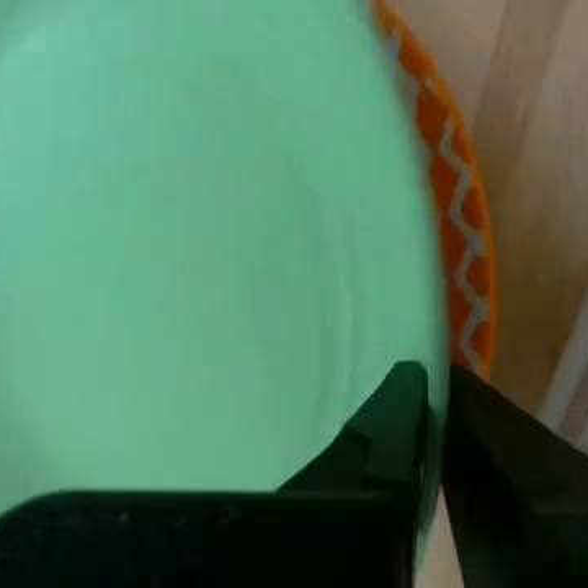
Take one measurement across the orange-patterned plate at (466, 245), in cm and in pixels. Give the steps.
Real size ≈ 8.6 cm
Opposite edges: (415, 36), (489, 368)
Size in the image = √((489 - 415)² + (368 - 36)²) = 340 px
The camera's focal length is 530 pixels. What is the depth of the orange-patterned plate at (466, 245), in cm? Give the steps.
Depth = focal length · real size / size in the image = 530 · 8.6 / 340 = 13.4 cm
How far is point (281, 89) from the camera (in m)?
0.131
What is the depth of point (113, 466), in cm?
17.9
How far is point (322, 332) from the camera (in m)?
0.140
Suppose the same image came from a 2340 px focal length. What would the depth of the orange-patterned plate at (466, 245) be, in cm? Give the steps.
Depth = focal length · real size / size in the image = 2340 · 8.6 / 340 = 59.2 cm
